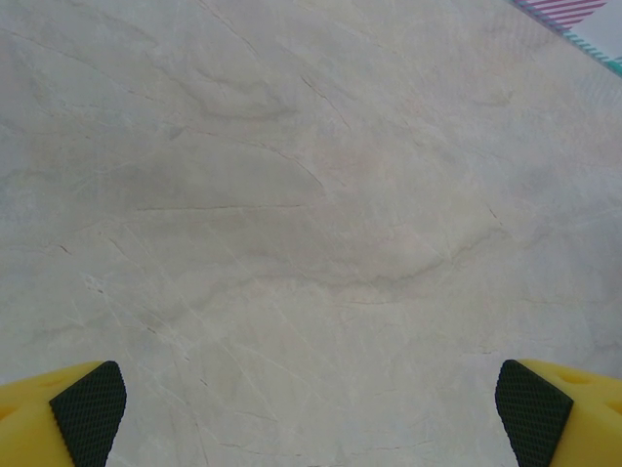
Guess how far pixel <258, 441> is from the lens. Measure in centimeters. Digits only.
=> 20.8
Give the 3D distance separating pixel <163, 179> and pixel <263, 58>. Measure in centimeters. Digits only.
=> 11.4
If I'm looking through this camera, how far away is pixel <482, 414> in centimeters? Digits only.
=> 27.5
Depth of pixel <163, 179> from the viewer in centimeters? Digits only.
=> 21.9
From this vantage point, how far off is pixel <183, 350> in centimeters? Digits only.
=> 20.3
How far back from the lens is pixel <263, 58> in centimeters? Digits only.
=> 26.5
Of the two, pixel <517, 443> and pixel <222, 89>, which one is farther back?
=> pixel <222, 89>
What's the 3D distance pixel <482, 414> to pixel <517, 443> in centimeters? Digits only.
=> 22.0
